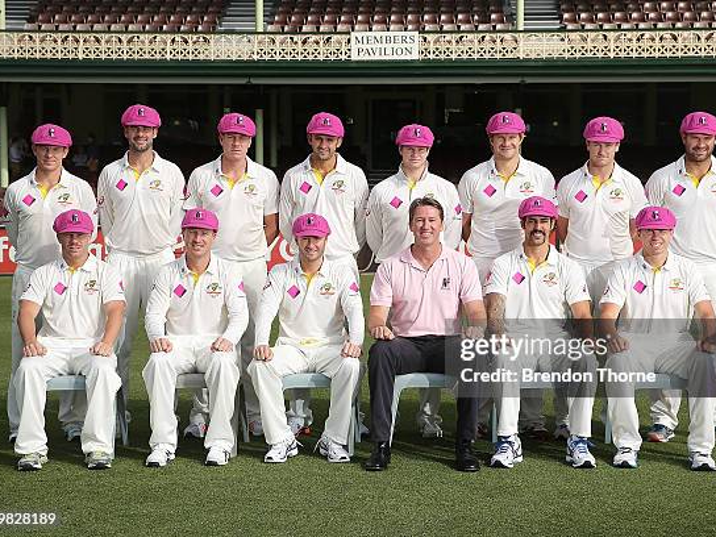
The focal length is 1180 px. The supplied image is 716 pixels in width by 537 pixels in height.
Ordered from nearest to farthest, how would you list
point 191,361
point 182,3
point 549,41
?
point 191,361
point 549,41
point 182,3

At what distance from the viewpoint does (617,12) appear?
2956 centimetres

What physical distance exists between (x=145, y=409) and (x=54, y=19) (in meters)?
22.6

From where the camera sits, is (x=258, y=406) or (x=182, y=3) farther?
(x=182, y=3)

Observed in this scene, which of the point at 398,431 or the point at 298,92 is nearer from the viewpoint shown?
the point at 398,431

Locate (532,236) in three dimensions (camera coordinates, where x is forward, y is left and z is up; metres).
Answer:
(7.80, -1.15, 0.21)

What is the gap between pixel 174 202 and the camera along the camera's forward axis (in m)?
8.67

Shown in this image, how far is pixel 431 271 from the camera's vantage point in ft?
25.7

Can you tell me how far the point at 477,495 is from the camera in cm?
676

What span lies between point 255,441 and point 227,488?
139cm

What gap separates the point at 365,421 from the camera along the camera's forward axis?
350 inches

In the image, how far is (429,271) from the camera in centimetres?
785

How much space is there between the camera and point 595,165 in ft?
27.1

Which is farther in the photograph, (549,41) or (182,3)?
(182,3)

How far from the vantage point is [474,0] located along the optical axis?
101ft

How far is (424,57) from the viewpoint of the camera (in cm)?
2600

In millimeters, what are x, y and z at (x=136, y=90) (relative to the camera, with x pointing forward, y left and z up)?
(31324, 5856, 4709)

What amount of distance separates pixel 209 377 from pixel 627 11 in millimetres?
24399

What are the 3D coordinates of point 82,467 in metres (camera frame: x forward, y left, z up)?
(7.44, 1.73, -1.25)

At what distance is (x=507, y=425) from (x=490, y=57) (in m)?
19.4

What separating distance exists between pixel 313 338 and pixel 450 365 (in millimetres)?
971

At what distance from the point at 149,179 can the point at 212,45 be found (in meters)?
18.2

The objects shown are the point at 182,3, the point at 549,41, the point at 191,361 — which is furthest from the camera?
the point at 182,3
